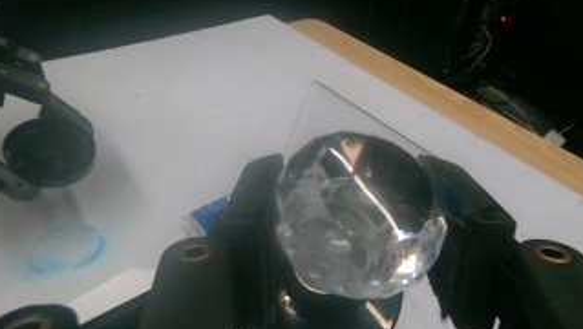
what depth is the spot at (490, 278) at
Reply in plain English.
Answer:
Approximately 2.9 inches.
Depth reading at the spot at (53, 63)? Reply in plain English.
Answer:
19.6 inches.
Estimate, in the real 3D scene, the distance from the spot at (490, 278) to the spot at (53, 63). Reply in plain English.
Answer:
Estimated: 21.7 inches.
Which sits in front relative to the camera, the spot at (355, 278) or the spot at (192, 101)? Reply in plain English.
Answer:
Should be the spot at (355, 278).
